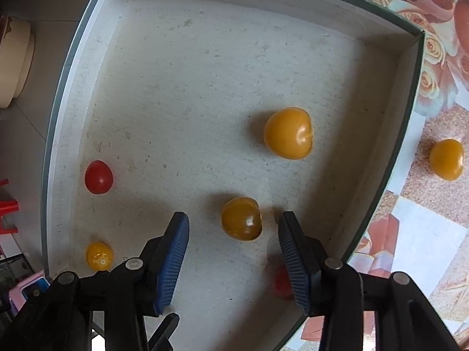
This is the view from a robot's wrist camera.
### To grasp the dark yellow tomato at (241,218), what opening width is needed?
About 2.1 cm, judging by the image.

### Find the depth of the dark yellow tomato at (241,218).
It's 11.5 cm away.

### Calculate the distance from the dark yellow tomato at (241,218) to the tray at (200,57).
About 9.7 cm.

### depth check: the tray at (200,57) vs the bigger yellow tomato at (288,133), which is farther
The tray, it's more distant.

